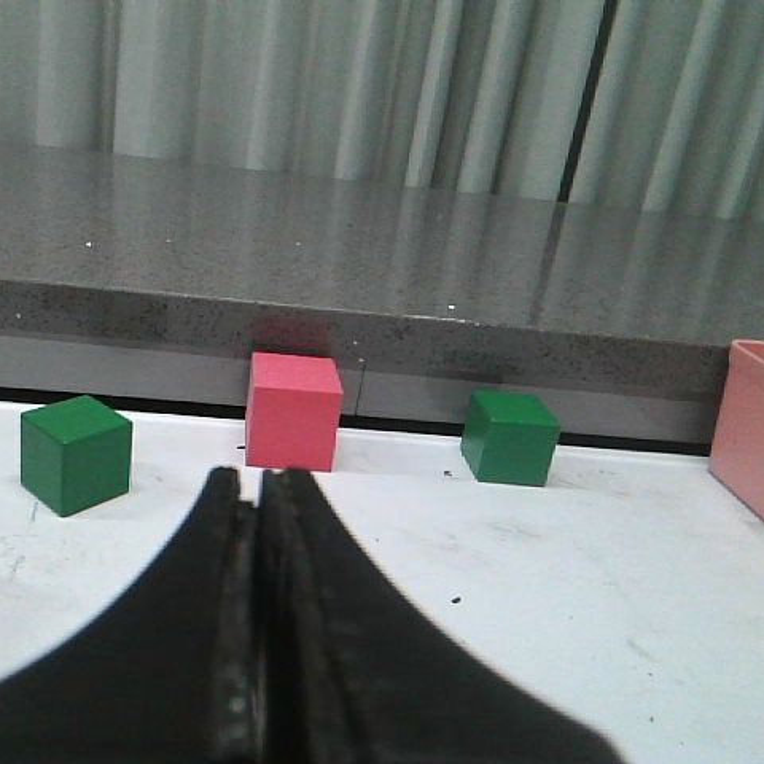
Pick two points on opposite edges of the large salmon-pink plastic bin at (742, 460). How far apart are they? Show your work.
True span ≈ 11.2 cm
Edge pixels: (743, 341), (743, 498)
Span in pixels = 498 - 341 = 157 px
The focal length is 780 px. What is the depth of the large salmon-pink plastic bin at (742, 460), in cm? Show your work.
Depth = focal length · true span / span in pixels = 780 · 11.2 / 157 = 55.6 cm
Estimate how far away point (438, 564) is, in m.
0.451
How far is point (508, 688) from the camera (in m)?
0.065
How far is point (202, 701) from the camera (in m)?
0.059
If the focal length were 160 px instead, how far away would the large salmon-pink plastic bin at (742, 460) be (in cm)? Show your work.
Depth = focal length · true span / span in pixels = 160 · 11.2 / 157 = 11.4 cm
